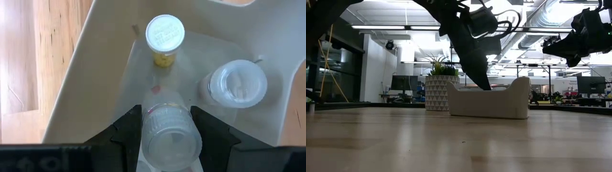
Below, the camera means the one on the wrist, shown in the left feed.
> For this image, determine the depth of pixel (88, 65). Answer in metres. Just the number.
0.10
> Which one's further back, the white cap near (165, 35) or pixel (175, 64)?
pixel (175, 64)
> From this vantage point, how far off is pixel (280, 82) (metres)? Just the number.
0.11
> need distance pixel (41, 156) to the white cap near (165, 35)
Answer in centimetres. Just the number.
9
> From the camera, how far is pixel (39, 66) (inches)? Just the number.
7
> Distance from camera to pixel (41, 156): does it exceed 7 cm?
no
